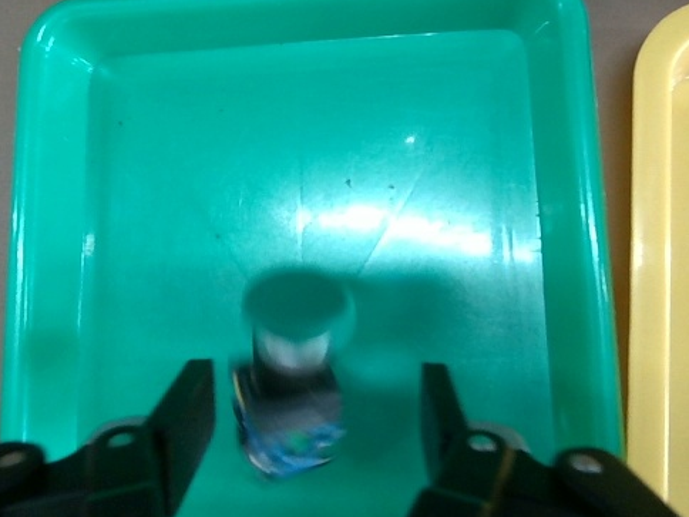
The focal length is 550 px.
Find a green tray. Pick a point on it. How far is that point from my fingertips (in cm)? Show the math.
Where the fingertips would meet: at (320, 391), depth ≈ 16.4 cm
Green tray: at (383, 130), depth ≈ 25.4 cm
Ahead = object depth − fingertip depth = 25.4 − 16.4 = 9.0 cm
Right of the fingertips ≈ 2.3 cm
Down from the fingertips ≈ -8.7 cm
Straight-line distance = √(ahead² + right² + down²) = √(9.0² + 2.3² + (-8.7)²) = 12.7 cm
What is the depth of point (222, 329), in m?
0.250
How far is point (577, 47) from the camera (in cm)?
22.9
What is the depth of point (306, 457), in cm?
18.3
